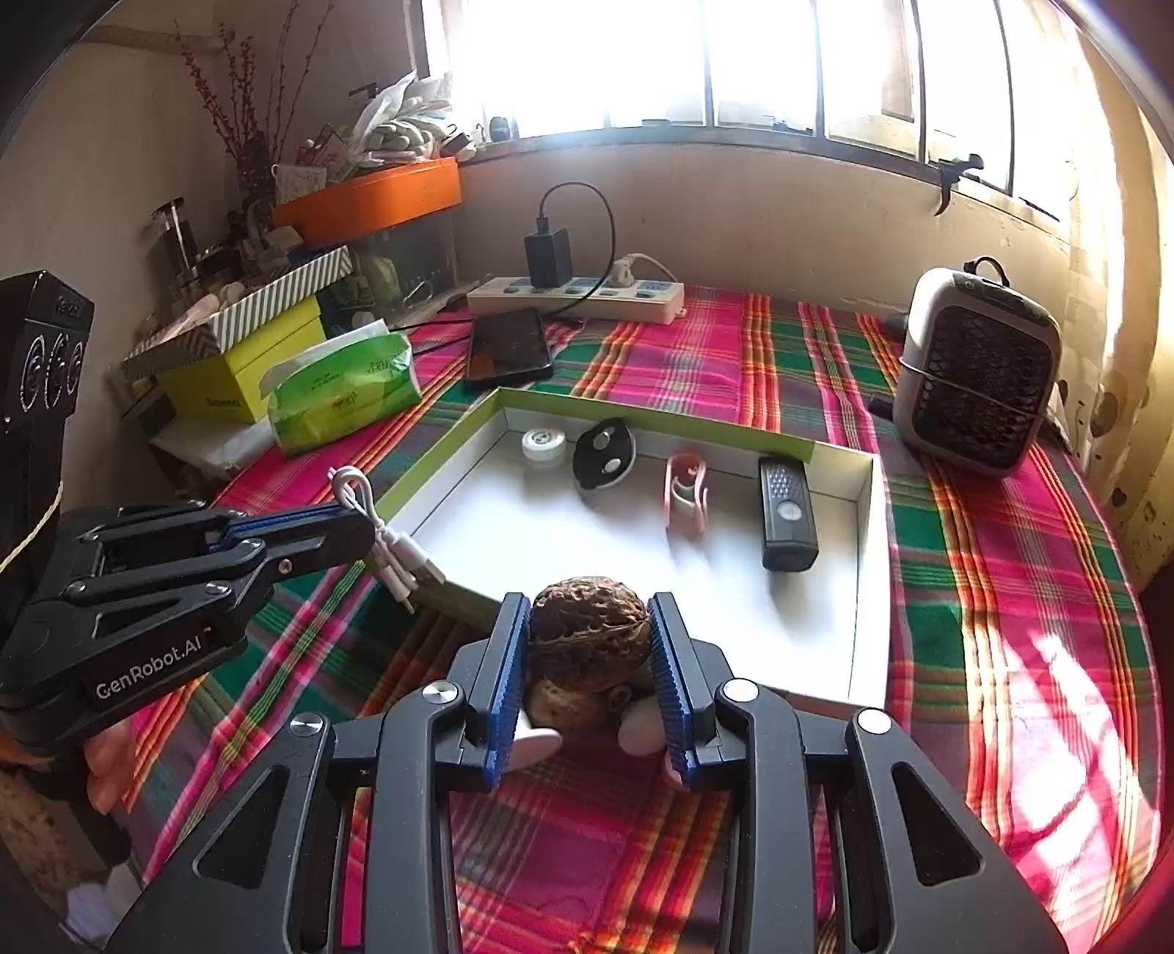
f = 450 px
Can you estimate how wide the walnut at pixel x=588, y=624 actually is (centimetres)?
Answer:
The real width of the walnut at pixel x=588, y=624 is roughly 2.9cm.
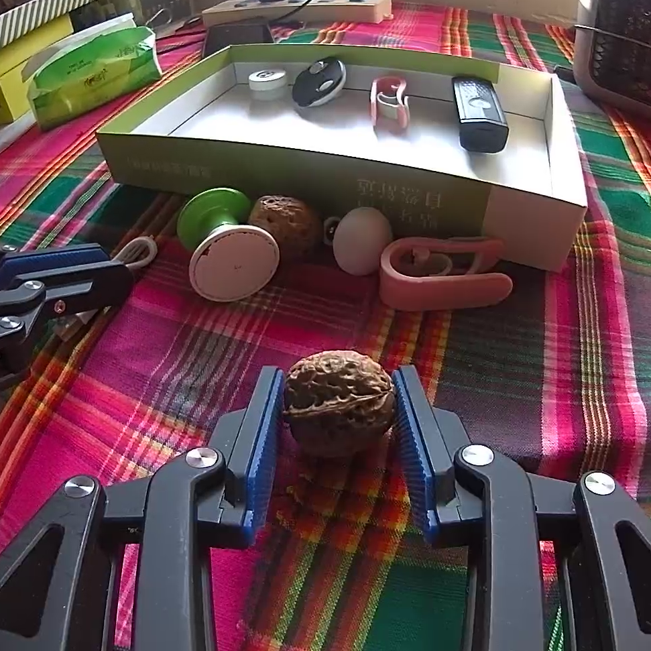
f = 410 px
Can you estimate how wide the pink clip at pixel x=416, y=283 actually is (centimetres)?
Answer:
The real width of the pink clip at pixel x=416, y=283 is roughly 2.5cm.
